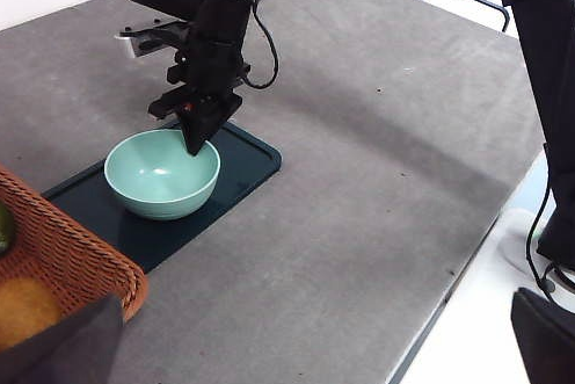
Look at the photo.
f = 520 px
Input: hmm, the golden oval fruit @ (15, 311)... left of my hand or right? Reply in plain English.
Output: The golden oval fruit @ (15, 311)? left.
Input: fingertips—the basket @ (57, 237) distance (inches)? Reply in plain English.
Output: The basket @ (57, 237) is 17.7 inches away.
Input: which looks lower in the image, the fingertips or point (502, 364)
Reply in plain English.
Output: Point (502, 364) is lower in the image.
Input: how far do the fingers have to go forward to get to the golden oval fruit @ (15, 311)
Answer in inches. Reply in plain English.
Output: Approx. 10.2 inches.
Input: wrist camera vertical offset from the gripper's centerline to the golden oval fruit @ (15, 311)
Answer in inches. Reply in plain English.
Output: Roughly 7.1 inches down.
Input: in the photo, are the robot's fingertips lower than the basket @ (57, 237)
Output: Yes.
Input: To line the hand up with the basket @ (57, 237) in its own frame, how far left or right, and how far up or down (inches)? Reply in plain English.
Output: Move 9.7 inches left and 6.1 inches down.
